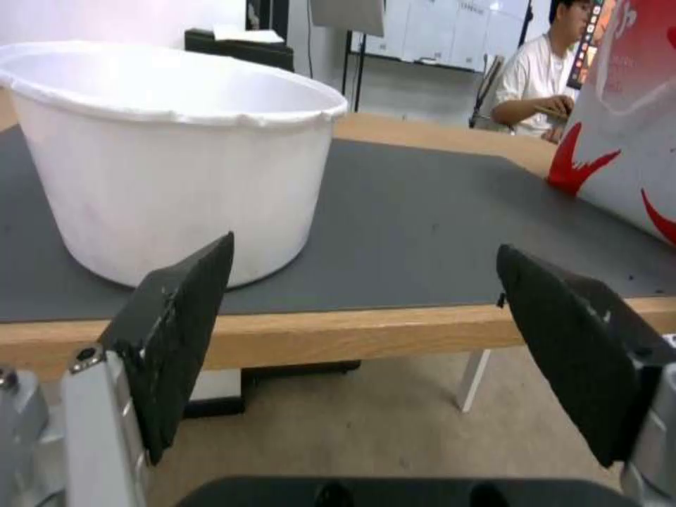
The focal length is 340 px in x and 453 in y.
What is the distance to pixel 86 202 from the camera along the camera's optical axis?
21.1 cm

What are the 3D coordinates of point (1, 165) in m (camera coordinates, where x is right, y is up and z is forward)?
(-0.334, 0.067, 0.335)

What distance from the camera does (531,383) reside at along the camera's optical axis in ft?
4.769

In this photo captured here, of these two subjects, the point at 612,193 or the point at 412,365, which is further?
the point at 412,365

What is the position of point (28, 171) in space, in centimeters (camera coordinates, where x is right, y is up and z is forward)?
(-30.6, 6.3, 33.3)

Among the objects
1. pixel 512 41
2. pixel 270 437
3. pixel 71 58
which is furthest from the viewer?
pixel 512 41

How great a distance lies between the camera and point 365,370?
4.500 feet

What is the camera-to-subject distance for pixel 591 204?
54.1 cm

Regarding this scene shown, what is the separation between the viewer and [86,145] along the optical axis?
0.627ft

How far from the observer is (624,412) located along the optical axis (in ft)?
0.257

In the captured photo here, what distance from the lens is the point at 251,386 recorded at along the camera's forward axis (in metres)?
1.242

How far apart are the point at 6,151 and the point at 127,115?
1.012 ft

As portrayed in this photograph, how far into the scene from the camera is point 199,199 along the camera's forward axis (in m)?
0.212

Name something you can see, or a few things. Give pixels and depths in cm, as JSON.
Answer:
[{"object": "bowl", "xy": [176, 155], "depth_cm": 19.4}]

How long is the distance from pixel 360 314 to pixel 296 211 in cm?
7.7

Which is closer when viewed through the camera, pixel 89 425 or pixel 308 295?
pixel 89 425

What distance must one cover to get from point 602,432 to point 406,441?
3.860 feet

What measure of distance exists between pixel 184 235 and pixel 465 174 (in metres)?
0.460
